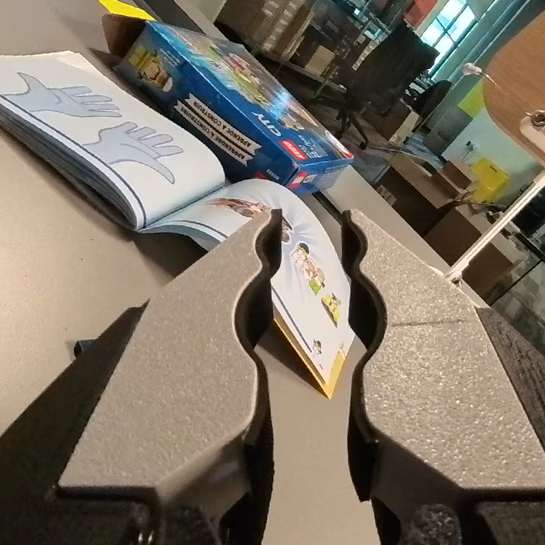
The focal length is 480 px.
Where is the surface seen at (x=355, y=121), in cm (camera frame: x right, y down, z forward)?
(75.8, -133.3, 416.9)

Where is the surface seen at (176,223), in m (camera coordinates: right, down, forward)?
(-0.044, -0.024, 0.235)

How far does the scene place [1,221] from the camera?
20.1 centimetres

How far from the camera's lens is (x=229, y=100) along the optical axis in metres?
0.339

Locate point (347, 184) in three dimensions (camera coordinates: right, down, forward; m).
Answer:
(0.088, -0.099, 0.532)

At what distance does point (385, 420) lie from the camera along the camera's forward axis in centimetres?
7.2

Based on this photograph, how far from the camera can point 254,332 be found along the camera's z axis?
0.106 m

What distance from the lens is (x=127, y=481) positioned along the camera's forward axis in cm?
6.8

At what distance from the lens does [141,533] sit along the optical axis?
6.4 centimetres

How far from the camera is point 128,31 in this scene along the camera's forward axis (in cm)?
38.1

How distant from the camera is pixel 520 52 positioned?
36.2 cm

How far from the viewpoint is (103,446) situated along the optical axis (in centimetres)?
7.3
